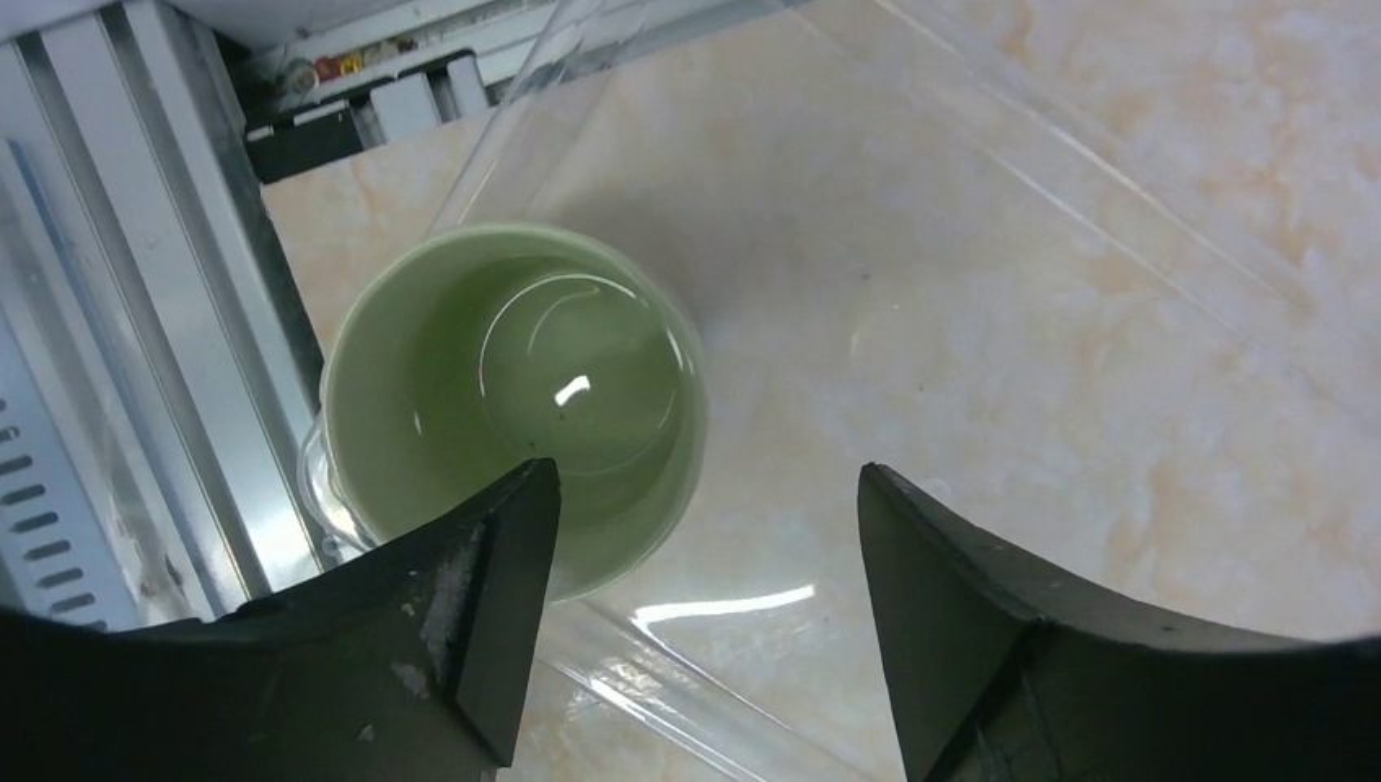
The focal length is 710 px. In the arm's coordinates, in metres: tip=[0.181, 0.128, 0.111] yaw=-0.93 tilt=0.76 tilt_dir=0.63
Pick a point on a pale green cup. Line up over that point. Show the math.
Pale green cup: pixel (515, 357)
Going straight down, the gripper lands at: (701, 469)
Gap right in the picture ≈ -0.062 m
Gap up in the picture ≈ 0.021 m
Picture right, in the arm's axes = (cos(yaw), sin(yaw)) = (cos(-0.93), sin(-0.93)) = (0.598, -0.802)
Picture up, in the arm's axes = (-sin(yaw), cos(yaw)) = (0.802, 0.598)
Move = gap right × picture right + gap up × picture up = -0.062 × (0.598, -0.802) + 0.021 × (0.802, 0.598) = (-0.020, 0.062) m
Goal = tip + move = (0.181, 0.128) + (-0.020, 0.062) = (0.161, 0.190) m
Distance to move = √((-0.020)² + 0.062²) = 0.065 m
Lined up to begin with (within 0.02 m)? 0.065 ≥ 0.02, so no
